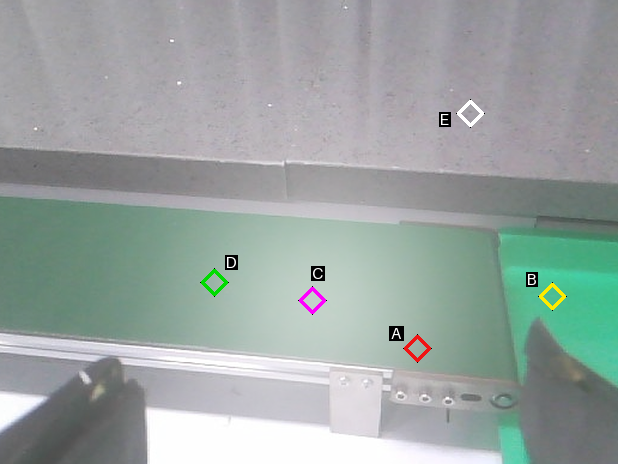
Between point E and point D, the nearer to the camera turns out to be point D.
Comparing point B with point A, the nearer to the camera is point A.
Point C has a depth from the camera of forty-two centimetres.
